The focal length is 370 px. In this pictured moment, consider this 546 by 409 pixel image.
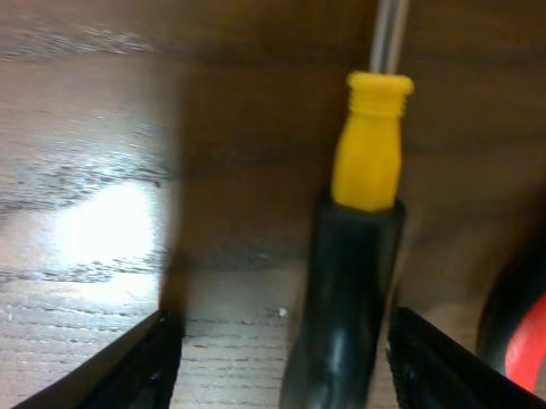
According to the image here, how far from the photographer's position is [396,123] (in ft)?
0.218

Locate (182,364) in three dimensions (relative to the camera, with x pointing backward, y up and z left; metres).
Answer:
(-0.102, -0.044, 0.025)

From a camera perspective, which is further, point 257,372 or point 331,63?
point 257,372

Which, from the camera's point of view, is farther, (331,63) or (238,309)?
(238,309)

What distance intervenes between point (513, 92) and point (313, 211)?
1.86 inches

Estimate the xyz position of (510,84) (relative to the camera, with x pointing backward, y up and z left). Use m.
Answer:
(-0.072, 0.024, -0.047)

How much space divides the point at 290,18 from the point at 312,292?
0.176 ft

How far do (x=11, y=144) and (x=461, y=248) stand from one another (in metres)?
0.102

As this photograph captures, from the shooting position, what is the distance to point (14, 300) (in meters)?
0.092

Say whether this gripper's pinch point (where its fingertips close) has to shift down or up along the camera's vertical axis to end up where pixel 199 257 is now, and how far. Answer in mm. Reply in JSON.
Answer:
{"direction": "up", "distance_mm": 22}

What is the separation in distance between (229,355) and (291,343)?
1.8cm

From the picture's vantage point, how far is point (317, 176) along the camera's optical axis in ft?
0.261

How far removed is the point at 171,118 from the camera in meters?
0.074

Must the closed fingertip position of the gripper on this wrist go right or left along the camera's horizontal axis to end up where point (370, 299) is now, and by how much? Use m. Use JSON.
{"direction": "right", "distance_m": 0.018}

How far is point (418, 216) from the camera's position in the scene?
0.276 ft

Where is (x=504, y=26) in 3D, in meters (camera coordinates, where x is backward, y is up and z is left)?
(-0.068, 0.033, -0.043)

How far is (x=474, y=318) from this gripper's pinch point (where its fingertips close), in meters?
0.053

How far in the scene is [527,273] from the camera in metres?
0.086

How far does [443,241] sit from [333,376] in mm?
40

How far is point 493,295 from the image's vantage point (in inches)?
3.71

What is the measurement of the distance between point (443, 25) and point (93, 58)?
0.214 feet

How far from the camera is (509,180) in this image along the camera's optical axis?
0.265 feet

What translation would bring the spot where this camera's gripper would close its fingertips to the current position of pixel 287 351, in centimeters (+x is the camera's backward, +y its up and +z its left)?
(-0.6, -0.6, -0.3)

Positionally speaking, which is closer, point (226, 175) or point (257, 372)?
point (226, 175)

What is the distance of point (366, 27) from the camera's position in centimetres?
6.7
